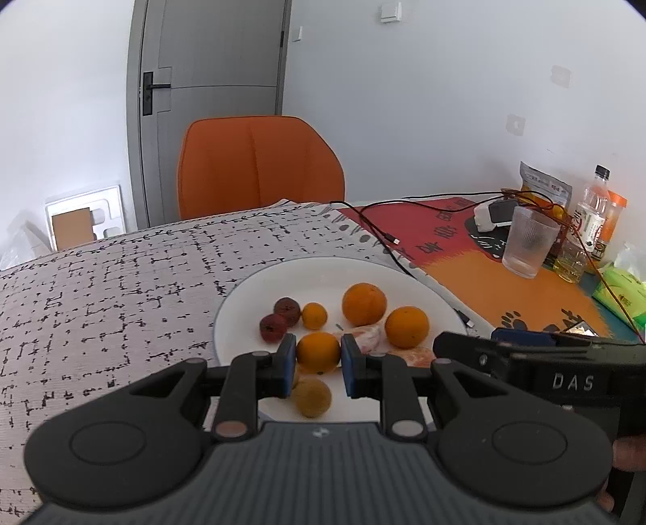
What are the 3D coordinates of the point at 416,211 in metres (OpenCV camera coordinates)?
(0.206, -0.124, 0.610)

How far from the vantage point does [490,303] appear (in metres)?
0.341

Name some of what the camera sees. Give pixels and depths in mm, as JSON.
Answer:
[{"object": "yellowish fruit", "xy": [312, 396], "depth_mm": 186}, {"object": "white plate", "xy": [250, 291], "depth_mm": 260}, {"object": "tabletop", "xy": [101, 291], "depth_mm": 274}, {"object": "small orange fruit", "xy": [318, 351], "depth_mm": 127}]

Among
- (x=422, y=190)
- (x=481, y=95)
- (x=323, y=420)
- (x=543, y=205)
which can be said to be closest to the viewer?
(x=323, y=420)

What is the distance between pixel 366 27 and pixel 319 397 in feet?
4.160

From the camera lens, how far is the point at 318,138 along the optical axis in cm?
80.3

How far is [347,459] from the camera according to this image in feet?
0.163

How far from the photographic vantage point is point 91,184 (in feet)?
3.884

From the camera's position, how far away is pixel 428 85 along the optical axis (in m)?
0.784

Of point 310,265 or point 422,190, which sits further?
point 422,190

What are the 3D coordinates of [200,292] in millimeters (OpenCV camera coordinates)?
(-126, 24, 297)

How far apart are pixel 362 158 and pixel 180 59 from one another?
3.527ft

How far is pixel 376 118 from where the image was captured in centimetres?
102.3

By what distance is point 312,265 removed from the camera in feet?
0.994

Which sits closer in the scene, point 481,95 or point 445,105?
point 481,95

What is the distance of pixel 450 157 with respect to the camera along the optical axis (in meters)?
0.808

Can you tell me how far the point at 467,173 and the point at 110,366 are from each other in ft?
2.997

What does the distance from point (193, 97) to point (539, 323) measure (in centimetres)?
165.8
